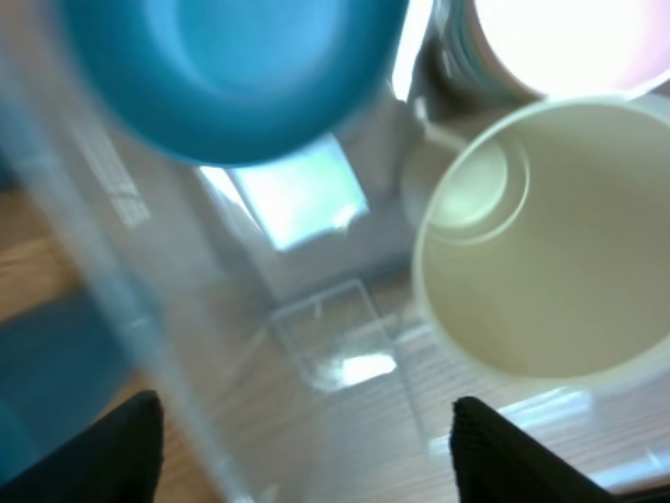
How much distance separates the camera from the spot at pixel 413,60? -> I'd say 28.6 cm.
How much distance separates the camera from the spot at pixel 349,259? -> I'd say 32.4 cm.
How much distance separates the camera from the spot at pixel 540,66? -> I'd say 15.2 cm.
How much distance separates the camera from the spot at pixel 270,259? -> I'd say 32.8 cm.
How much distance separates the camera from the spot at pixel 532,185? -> I'd say 29.3 cm.
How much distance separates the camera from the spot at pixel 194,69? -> I'd say 26.1 cm.
